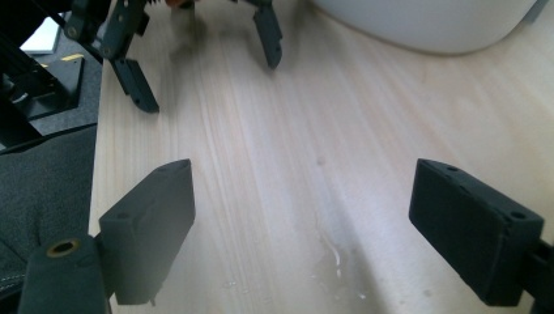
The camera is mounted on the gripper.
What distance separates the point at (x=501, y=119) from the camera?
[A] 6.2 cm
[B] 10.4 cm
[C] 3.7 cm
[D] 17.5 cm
[D] 17.5 cm
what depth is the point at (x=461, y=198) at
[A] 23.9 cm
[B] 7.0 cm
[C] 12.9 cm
[B] 7.0 cm
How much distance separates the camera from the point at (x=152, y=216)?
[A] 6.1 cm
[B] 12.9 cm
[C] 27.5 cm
[A] 6.1 cm
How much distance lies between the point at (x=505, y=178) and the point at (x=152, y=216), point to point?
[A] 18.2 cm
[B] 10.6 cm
[A] 18.2 cm
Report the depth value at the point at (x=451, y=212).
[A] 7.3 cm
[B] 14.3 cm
[A] 7.3 cm
